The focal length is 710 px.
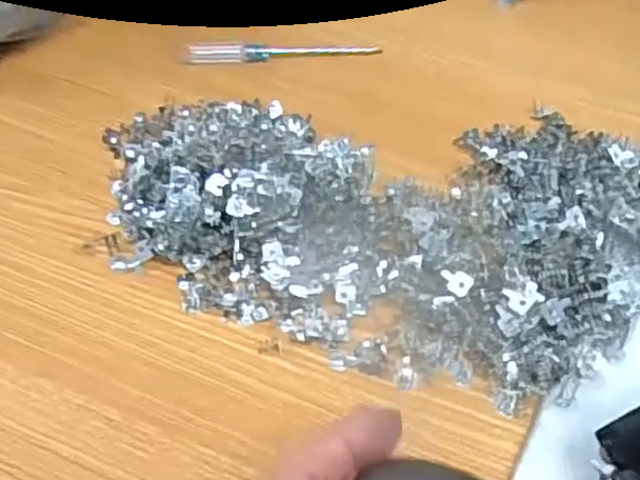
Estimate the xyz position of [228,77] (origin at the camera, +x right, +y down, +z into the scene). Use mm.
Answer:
(-53, -95, 417)

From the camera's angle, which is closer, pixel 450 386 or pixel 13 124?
pixel 450 386

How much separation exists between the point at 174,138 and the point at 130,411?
0.493 ft

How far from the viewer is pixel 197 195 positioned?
337 millimetres

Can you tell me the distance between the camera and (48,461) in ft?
0.924

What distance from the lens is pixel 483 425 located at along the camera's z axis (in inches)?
11.57

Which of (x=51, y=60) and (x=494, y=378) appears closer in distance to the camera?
(x=494, y=378)

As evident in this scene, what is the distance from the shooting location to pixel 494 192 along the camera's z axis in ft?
1.179

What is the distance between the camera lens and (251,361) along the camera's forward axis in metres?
0.308

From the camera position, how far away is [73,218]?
0.352 meters

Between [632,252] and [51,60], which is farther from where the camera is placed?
[51,60]

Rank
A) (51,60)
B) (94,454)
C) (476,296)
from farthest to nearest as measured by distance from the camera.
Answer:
(51,60) > (476,296) > (94,454)

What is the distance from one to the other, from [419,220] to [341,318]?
6.6 cm

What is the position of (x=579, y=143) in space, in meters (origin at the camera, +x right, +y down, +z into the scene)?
(0.140, -0.052, 0.381)

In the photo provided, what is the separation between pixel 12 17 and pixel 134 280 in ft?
0.611

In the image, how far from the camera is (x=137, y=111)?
0.397m

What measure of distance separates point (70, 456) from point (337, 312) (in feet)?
0.407

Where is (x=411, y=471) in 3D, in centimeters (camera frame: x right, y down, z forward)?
(3.0, 7.6, 23.3)

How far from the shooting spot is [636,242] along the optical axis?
1.078 feet

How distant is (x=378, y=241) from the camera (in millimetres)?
335

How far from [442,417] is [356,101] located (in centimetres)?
19.1

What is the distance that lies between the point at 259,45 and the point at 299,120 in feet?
0.233

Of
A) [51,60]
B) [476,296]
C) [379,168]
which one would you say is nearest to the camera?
[476,296]
